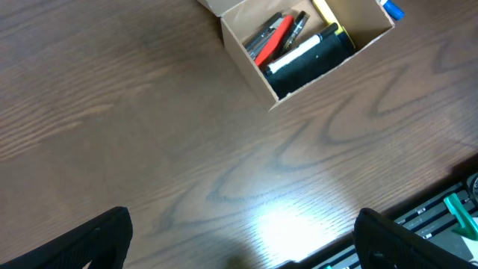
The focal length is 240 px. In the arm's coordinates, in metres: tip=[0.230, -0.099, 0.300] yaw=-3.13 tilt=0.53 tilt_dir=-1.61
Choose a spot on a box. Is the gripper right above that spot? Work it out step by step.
Box: at (361, 14)
Spot straight below the gripper: (235, 169)
Offset right in the picture ≈ 0.180 m
Offset up in the picture ≈ 0.227 m
Picture right, in the arm's axes = (cos(yaw), sin(yaw)) = (cos(-3.13), sin(-3.13)) = (-1.000, -0.012)
Picture up, in the arm's axes = (-sin(yaw), cos(yaw)) = (0.012, -1.000)
Move = offset right × picture right + offset up × picture up = 0.180 × (-1.000, -0.012) + 0.227 × (0.012, -1.000) = (-0.177, -0.229) m
New position = tip + move = (0.230, -0.099) + (-0.177, -0.229) = (0.053, -0.328) m
Distance to move = √((-0.177)² + (-0.229)²) = 0.289 m
Lined up (within 0.02 m)? 0.289 ≥ 0.02, so no
